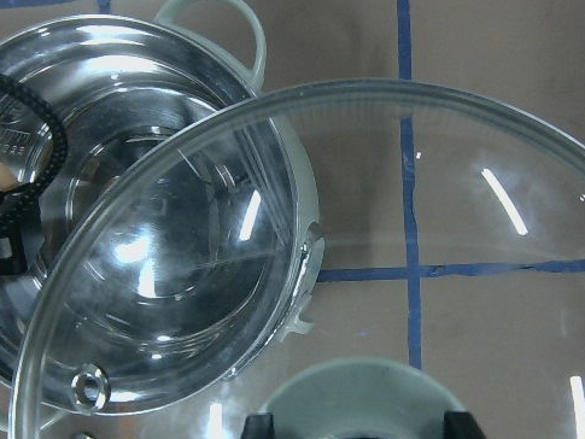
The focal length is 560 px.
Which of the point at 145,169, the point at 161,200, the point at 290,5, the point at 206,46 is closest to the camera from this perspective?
the point at 145,169

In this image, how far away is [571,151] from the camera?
0.206 meters

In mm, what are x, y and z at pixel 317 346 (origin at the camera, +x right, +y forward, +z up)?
(21, 462, -106)

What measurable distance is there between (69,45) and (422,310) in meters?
0.317

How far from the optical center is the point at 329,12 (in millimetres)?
451

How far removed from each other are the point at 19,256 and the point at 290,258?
15.2 cm

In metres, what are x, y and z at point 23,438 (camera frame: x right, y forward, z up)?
(-0.102, 0.214, -0.083)

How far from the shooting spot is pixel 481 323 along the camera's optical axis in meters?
0.447

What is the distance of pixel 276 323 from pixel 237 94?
0.139m

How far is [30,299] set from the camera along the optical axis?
1.223 feet

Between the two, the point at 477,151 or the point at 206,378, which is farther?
the point at 477,151

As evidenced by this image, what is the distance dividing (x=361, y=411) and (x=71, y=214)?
1.116ft

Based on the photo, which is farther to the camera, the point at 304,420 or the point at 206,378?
the point at 206,378

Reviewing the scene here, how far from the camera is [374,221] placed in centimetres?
45.3

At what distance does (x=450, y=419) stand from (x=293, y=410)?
0.042 metres

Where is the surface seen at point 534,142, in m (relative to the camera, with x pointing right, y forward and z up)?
(0.092, 0.210, 0.029)

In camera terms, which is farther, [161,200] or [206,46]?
[161,200]

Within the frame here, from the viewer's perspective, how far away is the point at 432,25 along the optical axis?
17.42 inches

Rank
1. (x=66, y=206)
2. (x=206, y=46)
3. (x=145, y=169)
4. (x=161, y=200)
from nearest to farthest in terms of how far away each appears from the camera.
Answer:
(x=145, y=169)
(x=206, y=46)
(x=161, y=200)
(x=66, y=206)

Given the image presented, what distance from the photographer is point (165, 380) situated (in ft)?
1.141

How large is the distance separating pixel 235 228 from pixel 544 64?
274 mm

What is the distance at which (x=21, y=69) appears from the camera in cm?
35.2

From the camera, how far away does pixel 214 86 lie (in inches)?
13.45
